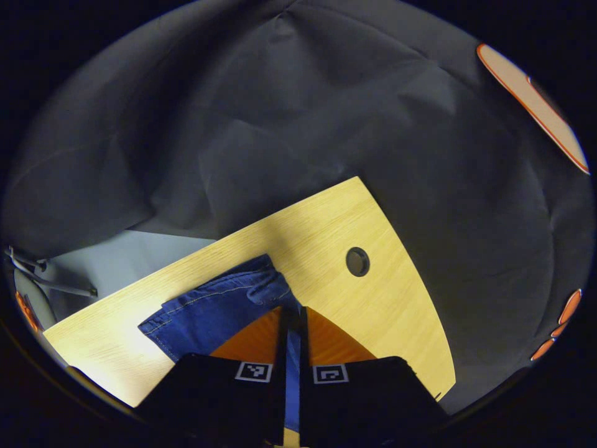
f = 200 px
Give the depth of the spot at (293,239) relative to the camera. About 30.4 cm.
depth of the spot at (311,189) 52.1 cm.
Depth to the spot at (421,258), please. Looks like 37.1 cm.
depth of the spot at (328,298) About 29.2 cm.
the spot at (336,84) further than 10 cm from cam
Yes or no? Yes.
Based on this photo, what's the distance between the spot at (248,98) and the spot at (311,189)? I get 30.9 cm.
